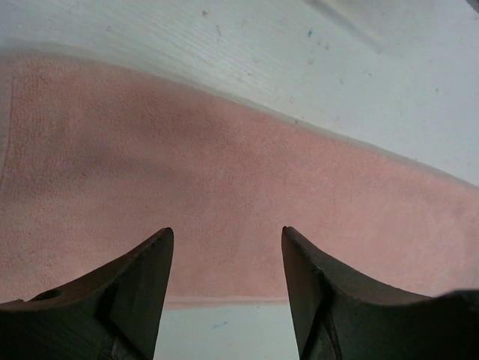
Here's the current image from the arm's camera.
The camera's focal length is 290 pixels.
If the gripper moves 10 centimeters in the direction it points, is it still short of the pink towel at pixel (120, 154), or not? No.
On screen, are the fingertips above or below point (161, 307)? Above.
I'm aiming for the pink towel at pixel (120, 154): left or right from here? left
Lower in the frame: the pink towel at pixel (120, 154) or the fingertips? The fingertips.
